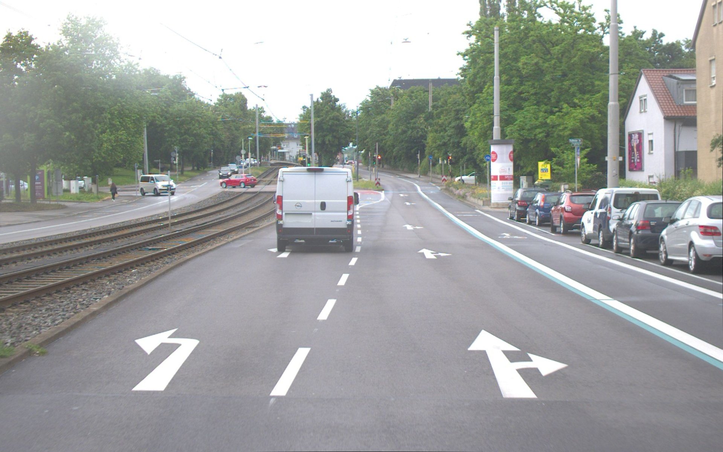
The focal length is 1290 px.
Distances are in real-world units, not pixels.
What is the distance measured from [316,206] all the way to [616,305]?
49.6ft

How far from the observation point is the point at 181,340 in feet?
44.4

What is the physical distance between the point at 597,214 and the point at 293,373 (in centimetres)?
2987

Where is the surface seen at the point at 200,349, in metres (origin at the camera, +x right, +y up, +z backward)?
(-1.58, -1.27, -12.81)

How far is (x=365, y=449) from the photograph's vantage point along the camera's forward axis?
26.2ft

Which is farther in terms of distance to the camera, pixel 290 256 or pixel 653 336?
pixel 290 256

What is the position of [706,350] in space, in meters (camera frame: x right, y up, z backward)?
(3.55, -1.32, -13.20)

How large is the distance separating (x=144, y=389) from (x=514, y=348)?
448 cm

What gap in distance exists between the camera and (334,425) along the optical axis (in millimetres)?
8802

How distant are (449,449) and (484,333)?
21.5 feet

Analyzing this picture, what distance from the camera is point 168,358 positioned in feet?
39.5

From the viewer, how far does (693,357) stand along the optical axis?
12.7 metres

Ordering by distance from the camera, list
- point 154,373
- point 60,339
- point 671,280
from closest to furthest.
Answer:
point 154,373, point 60,339, point 671,280

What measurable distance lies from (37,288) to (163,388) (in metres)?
12.5

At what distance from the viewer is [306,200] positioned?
1287 inches

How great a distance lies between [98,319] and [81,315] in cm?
22

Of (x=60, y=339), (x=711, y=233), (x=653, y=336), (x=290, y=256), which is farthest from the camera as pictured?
(x=290, y=256)

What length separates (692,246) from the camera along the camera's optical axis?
90.0 ft

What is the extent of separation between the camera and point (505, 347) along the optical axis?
1314cm

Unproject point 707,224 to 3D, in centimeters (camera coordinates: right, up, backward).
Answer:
(705, -7, -2608)

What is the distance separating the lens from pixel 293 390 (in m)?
10.2

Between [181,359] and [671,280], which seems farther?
[671,280]

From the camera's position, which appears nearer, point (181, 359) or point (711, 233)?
point (181, 359)
